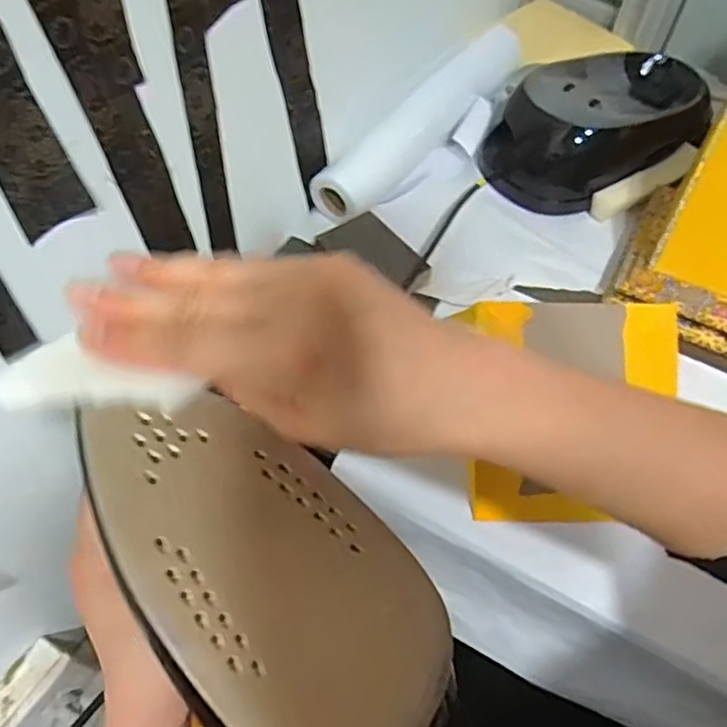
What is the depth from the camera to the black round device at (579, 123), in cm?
71.1
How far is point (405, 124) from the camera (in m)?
0.674
